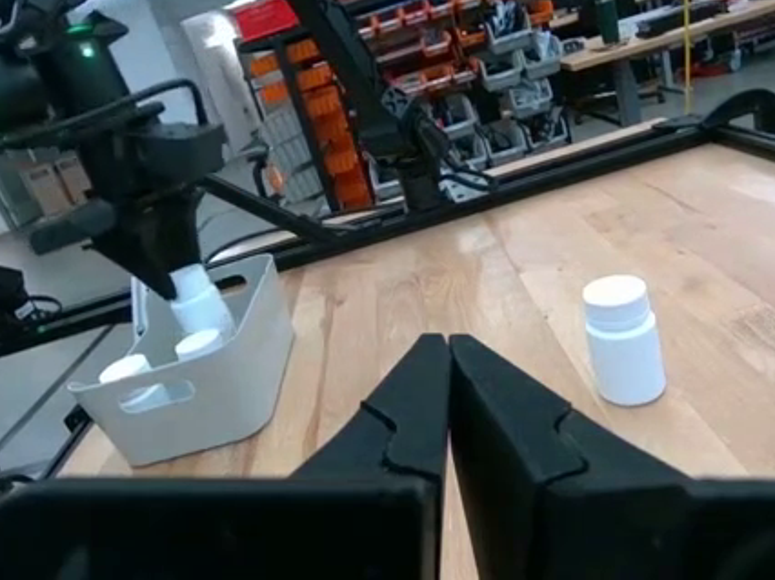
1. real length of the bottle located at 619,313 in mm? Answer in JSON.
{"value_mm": 79}
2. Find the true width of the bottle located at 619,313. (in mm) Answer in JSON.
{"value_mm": 39}
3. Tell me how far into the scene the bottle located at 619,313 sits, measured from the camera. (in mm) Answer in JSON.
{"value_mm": 337}
